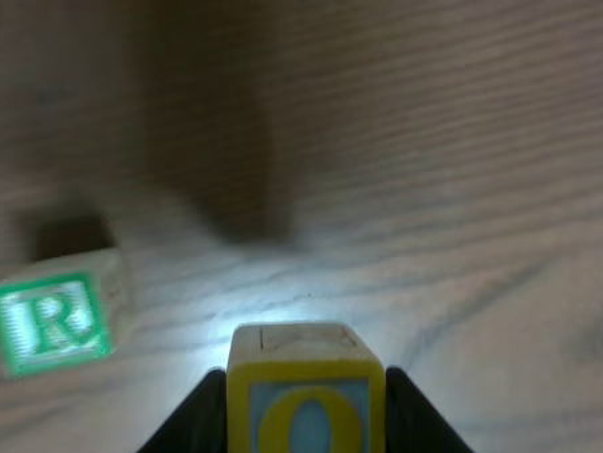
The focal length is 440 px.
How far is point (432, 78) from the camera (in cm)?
15.7
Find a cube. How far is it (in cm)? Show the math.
Location: (307, 375)
Endpoints: (228, 402), (383, 402)
Apparent span = 383 − 228 = 155 px
Actual span ≈ 2.8 cm
Distance from the camera = focal length × actual span ÷ apparent span = 440 × 2.8 ÷ 155 = 7.9 cm
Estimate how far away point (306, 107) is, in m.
0.15
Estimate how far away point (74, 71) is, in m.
0.14
